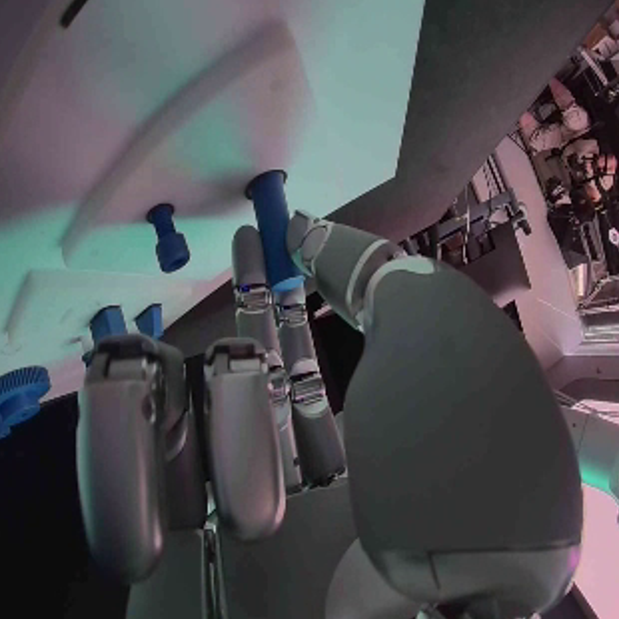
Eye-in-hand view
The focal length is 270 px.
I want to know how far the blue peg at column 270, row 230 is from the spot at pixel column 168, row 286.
92 millimeters.
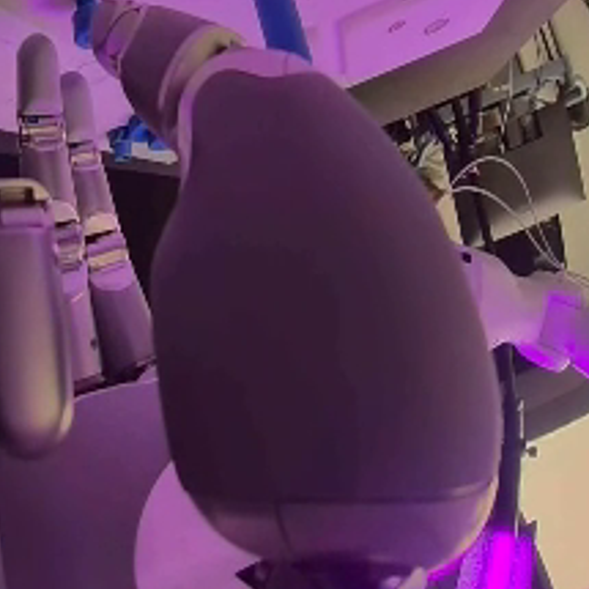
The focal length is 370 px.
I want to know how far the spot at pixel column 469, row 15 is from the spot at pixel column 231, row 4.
235 millimeters.
